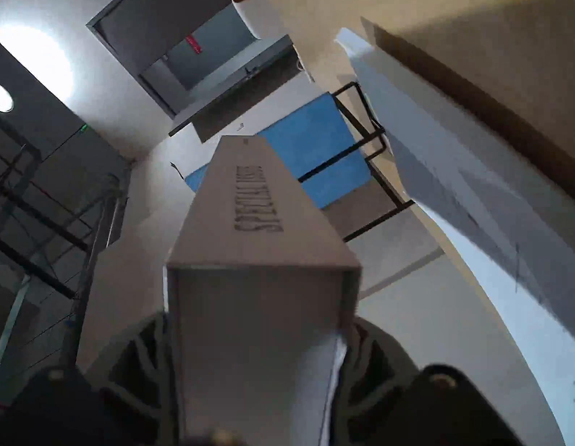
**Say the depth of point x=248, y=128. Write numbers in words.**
eleven feet

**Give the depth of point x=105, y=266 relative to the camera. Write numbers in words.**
nine feet

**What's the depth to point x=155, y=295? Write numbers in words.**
seven feet

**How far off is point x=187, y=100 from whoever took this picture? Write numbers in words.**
nineteen feet

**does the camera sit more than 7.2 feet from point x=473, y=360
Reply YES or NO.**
NO

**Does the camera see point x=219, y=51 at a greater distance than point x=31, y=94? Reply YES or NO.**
YES

